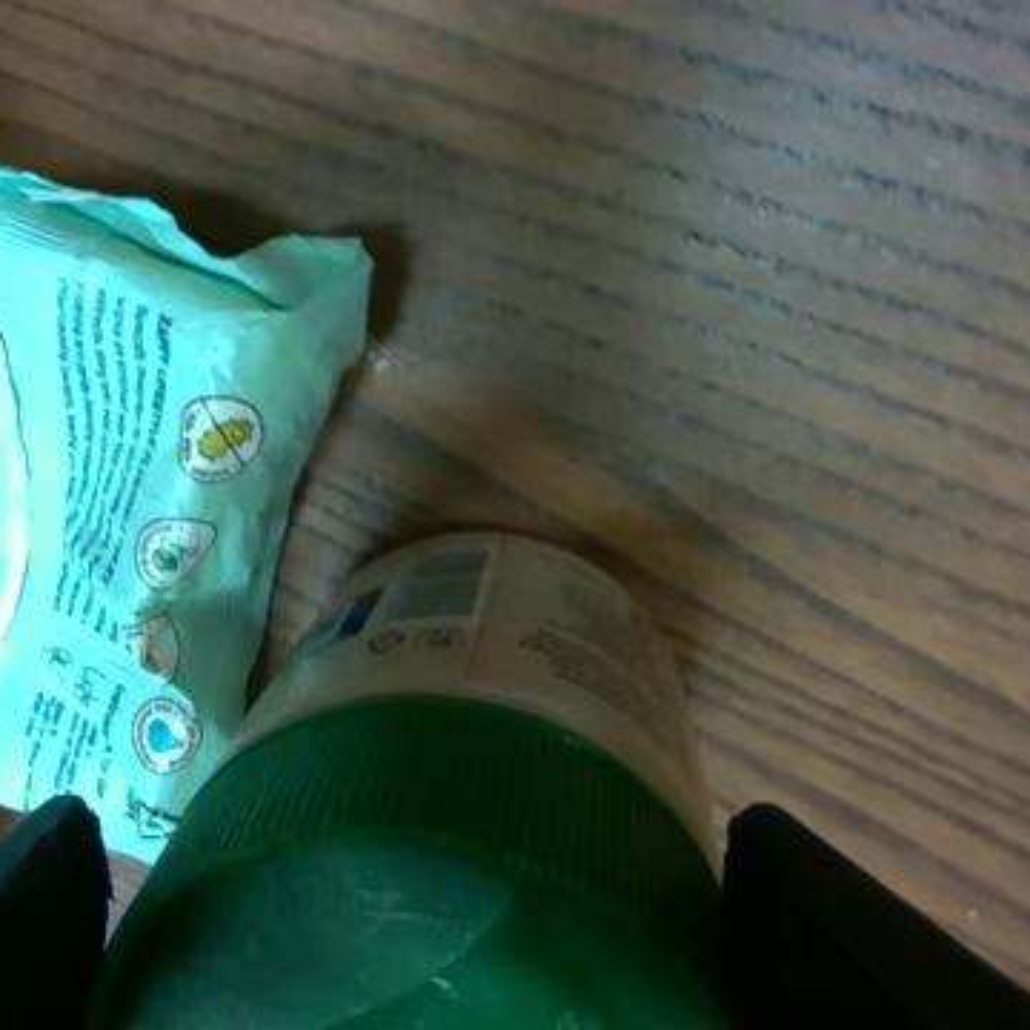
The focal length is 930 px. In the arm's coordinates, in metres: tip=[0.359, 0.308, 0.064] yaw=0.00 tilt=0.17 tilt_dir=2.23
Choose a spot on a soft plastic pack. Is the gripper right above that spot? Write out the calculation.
Soft plastic pack: pixel (92, 370)
Spot straight below the gripper: (435, 852)
Gap right in the picture: about -0.051 m
Gap up in the picture: about 0.043 m
Picture right, in the arm's axes = (cos(yaw), sin(yaw)) = (cos(0.00), sin(0.00)) = (1.000, 0.000)
Picture up, in the arm's axes = (-sin(yaw), cos(yaw)) = (0.000, 1.000)
Move = gap right * picture right + gap up * picture up = -0.051 * (1.000, 0.000) + 0.043 * (0.000, 1.000) = (-0.051, 0.043) m
Target = tip + move = (0.359, 0.308) + (-0.051, 0.043) = (0.308, 0.351) m
Distance to move = sqrt((-0.051)^2 + 0.043^2) = 0.067 m
Lined up (within 0.02 m)? 0.067 >= 0.02, so no
